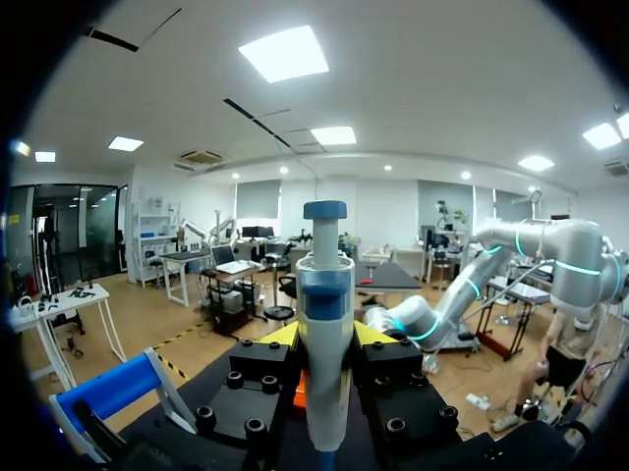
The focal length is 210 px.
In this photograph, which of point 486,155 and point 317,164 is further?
point 317,164

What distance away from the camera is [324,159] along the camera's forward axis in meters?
3.866

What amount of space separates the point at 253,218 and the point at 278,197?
962 mm

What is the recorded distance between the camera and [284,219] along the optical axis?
559.7 centimetres

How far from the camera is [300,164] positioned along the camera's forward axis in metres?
4.196

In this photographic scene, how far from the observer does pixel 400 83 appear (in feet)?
4.703

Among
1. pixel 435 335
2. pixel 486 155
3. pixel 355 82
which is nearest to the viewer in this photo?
pixel 435 335

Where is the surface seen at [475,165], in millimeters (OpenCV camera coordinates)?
(2841, -1512, 2966)

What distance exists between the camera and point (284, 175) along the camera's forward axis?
507.8cm

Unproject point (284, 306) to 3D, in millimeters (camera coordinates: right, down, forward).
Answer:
(-433, 670, 2184)

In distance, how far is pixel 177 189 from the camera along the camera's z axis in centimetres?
413.3

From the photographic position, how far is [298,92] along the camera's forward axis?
1732mm

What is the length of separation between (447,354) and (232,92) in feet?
11.540

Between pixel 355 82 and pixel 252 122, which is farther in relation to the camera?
pixel 252 122

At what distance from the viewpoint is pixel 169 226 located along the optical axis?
12.966 feet

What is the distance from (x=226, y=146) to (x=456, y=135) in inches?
146.25

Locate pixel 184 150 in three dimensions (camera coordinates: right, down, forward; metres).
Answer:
(-2.588, -1.756, 2.927)

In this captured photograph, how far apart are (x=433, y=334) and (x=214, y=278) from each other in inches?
75.21

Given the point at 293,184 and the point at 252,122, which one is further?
the point at 293,184

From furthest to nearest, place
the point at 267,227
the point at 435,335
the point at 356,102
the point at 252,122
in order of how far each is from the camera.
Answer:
1. the point at 267,227
2. the point at 252,122
3. the point at 356,102
4. the point at 435,335

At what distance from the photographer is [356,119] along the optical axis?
7.573 ft

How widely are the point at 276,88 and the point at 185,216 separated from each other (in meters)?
4.240

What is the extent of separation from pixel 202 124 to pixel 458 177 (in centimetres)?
509.1
